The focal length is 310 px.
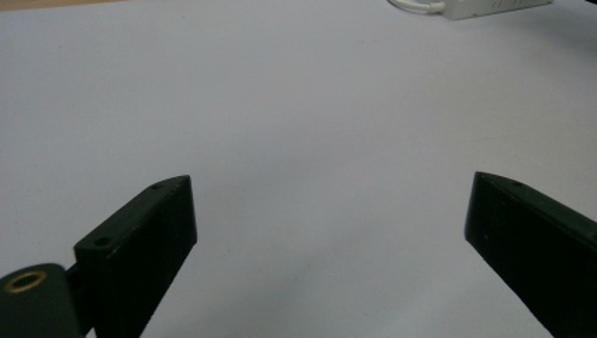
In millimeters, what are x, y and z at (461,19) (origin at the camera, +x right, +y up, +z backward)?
(204, 189, -382)

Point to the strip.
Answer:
(492, 6)

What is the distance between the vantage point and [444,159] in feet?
0.697

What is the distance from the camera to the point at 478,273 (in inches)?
6.22

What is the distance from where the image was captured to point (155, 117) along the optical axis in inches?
8.67

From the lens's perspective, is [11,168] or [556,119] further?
[556,119]

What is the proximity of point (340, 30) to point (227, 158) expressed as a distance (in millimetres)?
220

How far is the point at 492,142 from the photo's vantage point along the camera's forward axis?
0.228 m

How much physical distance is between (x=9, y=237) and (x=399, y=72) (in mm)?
301

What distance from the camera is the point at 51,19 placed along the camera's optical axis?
1.000ft

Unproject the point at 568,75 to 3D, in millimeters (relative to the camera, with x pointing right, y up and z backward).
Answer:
(272, 95, -307)

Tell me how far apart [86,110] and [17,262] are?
11.7 cm

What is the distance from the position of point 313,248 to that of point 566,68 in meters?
0.346

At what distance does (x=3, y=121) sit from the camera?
0.678 ft

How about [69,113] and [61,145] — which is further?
[69,113]

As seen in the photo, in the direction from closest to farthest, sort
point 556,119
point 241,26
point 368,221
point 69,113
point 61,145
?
1. point 368,221
2. point 61,145
3. point 69,113
4. point 556,119
5. point 241,26

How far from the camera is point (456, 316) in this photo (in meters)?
0.143

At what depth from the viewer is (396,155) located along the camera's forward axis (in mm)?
212
